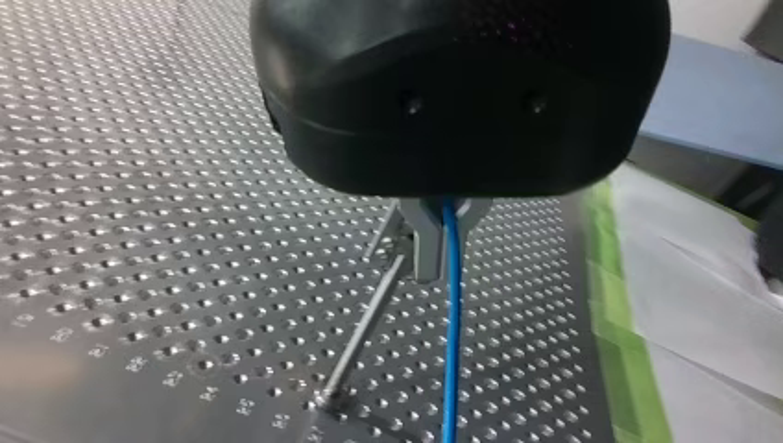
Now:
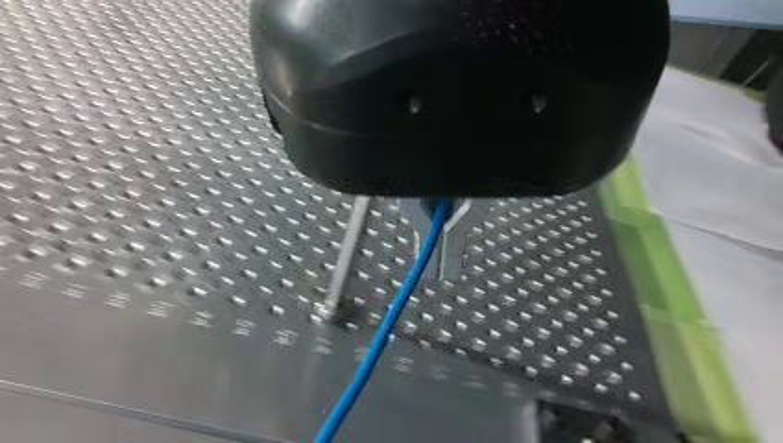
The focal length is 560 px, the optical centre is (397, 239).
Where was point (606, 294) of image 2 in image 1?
[583, 412]
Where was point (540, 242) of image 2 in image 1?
[527, 351]
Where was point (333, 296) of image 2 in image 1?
[331, 384]
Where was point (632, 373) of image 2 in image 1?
out of view
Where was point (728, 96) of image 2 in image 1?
[722, 220]
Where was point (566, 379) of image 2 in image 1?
out of view
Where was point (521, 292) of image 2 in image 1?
[505, 401]
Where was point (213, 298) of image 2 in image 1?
[218, 372]
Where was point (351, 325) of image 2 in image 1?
[344, 416]
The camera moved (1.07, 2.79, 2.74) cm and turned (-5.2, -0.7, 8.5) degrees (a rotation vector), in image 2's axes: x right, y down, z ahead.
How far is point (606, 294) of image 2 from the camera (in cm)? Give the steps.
Match in image 1: (583, 412)
Lens distortion: small
With the camera's turn undone = (583, 412) rotated by (5.2, 0.7, -8.5) degrees = (606, 329)
Disparity in y = 329 - 294 = 35 px
Pixels from centre = 329 - 239 = 90 px
Depth = (focal length * move down - pixels from centre * move ahead) / disparity = (560 * 2.79 - 90 * 2.74) / 35 = (1562.4 - 246.6) / 35 = 1315.8 / 35 = 37.6 cm
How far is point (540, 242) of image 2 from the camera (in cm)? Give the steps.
Match in image 1: (527, 351)
Lens distortion: small
With the camera's turn undone = (527, 351) rotated by (5.2, 0.7, -8.5) degrees = (544, 279)
Disparity in y = 279 - 242 = 37 px
Pixels from centre = 279 - 239 = 40 px
Depth = (focal length * move down - pixels from centre * move ahead) / disparity = (560 * 2.79 - 40 * 2.74) / 37 = (1562.4 - 109.6) / 37 = 1452.8 / 37 = 39.3 cm
